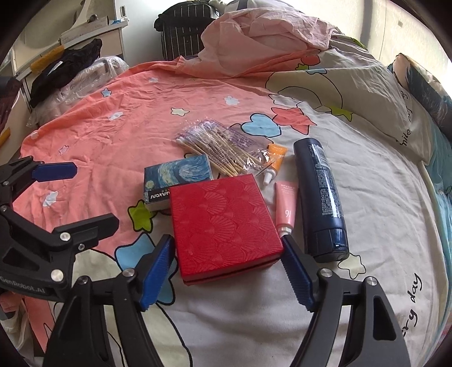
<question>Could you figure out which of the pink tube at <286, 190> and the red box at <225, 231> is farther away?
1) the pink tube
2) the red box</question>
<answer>1</answer>
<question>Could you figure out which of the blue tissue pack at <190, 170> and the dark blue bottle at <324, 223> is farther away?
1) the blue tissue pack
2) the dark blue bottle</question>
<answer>1</answer>
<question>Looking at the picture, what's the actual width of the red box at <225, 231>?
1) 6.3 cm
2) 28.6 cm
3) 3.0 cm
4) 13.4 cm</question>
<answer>1</answer>
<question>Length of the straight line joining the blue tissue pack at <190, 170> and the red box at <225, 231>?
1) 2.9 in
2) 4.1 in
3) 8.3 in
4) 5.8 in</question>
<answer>1</answer>
